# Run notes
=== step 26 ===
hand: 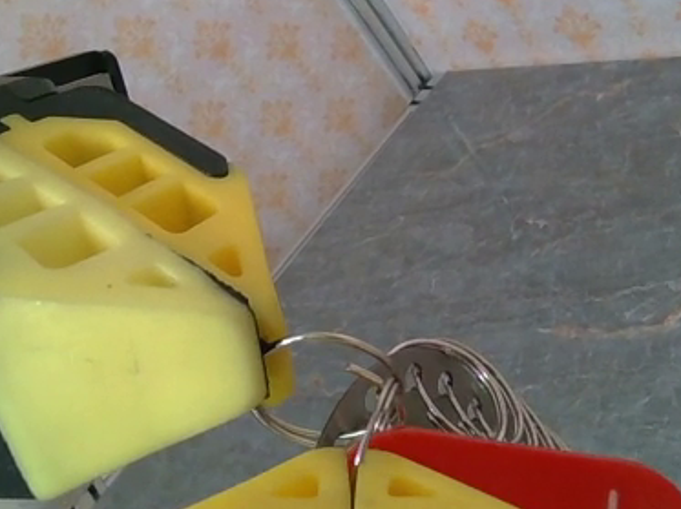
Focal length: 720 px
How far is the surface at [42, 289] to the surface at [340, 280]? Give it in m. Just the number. 0.652
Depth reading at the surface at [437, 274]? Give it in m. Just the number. 0.652
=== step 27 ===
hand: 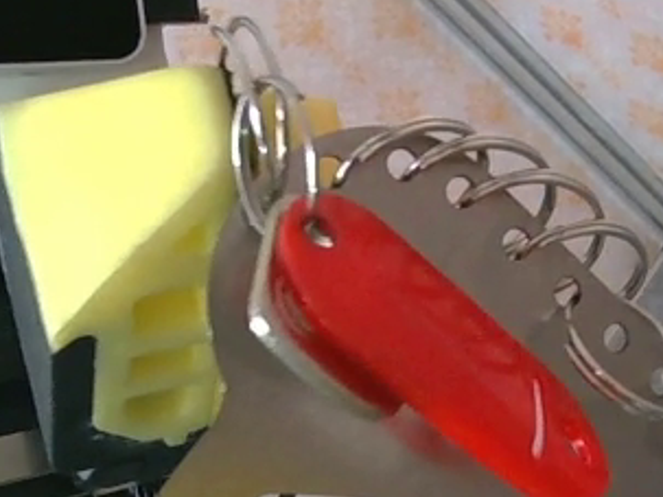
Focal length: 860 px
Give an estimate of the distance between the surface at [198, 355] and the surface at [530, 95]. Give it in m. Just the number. 0.781
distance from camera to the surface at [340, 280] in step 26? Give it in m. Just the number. 0.742
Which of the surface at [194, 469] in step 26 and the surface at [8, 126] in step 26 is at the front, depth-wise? surface at [8, 126] in step 26
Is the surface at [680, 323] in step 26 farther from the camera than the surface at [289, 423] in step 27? Yes.
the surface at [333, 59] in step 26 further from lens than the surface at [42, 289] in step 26 Yes.
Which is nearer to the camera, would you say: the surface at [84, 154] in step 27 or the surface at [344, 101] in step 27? surface at [84, 154] in step 27
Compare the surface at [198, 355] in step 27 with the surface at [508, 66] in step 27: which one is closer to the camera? surface at [198, 355] in step 27
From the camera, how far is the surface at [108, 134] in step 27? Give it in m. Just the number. 0.112
